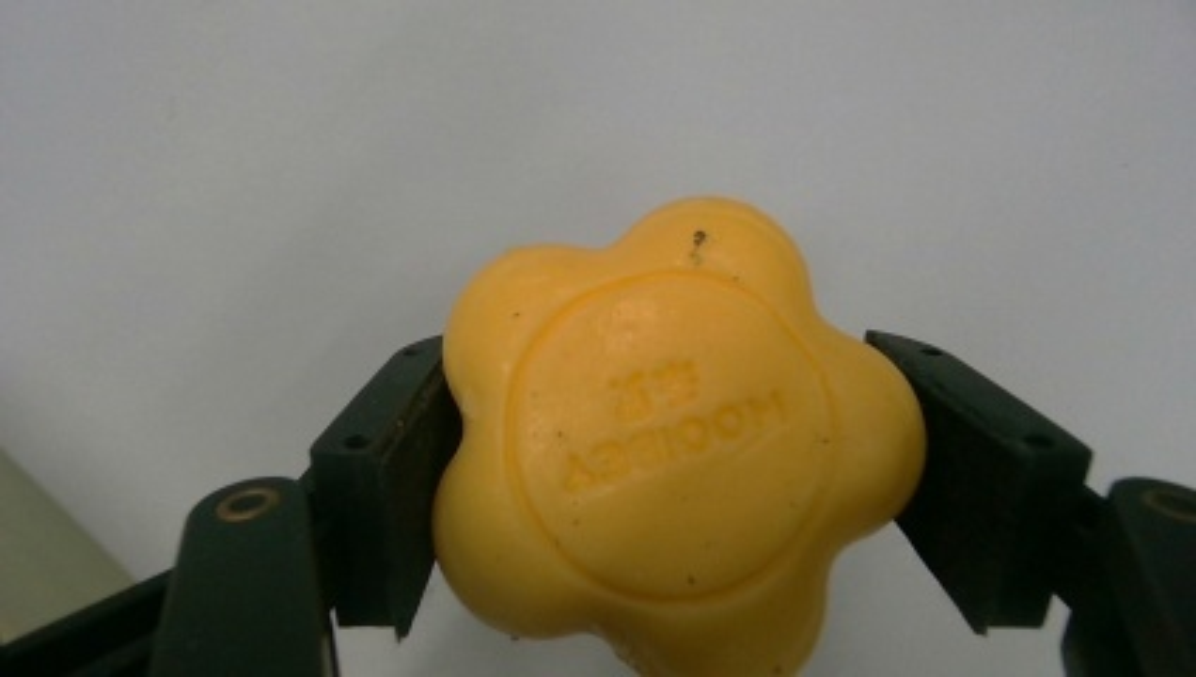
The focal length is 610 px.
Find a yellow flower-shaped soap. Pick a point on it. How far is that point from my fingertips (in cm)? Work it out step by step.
Where the fingertips would meet: at (650, 379), depth ≈ 11.4 cm
Yellow flower-shaped soap: at (692, 444), depth ≈ 6.4 cm
Ahead = object depth − fingertip depth = 6.4 − 11.4 = -5.0 cm
Right of the fingertips ≈ 0.0 cm
Down from the fingertips ≈ 0.4 cm
Total distance = √(ahead² + right² + down²) = √((-5.0)² + 0.0² + 0.4²) = 5.0 cm
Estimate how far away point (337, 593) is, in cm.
6.9
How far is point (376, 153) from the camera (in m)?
0.161
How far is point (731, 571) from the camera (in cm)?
6.4
